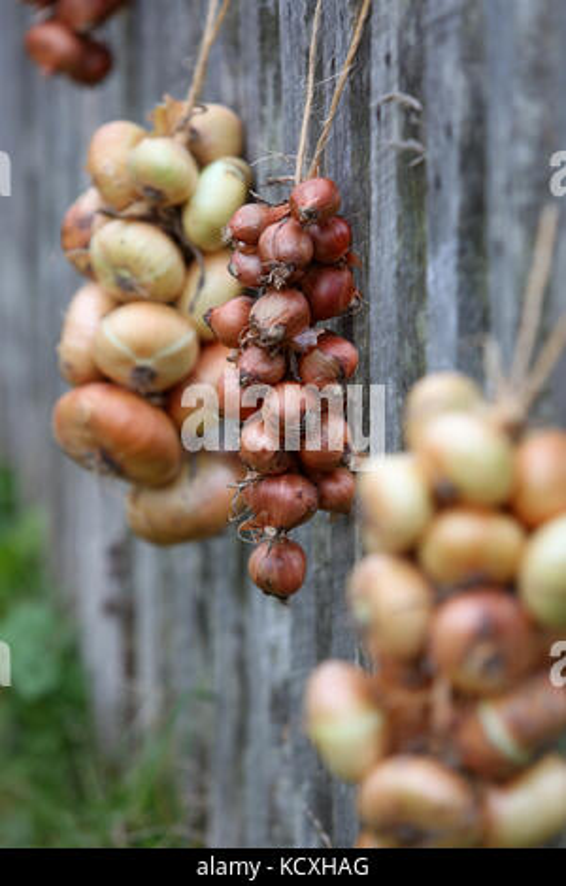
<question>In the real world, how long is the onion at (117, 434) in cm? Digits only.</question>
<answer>8.5</answer>
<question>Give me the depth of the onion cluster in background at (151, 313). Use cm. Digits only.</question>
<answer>98.1</answer>
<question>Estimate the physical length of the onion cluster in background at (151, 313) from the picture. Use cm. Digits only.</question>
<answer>27.0</answer>
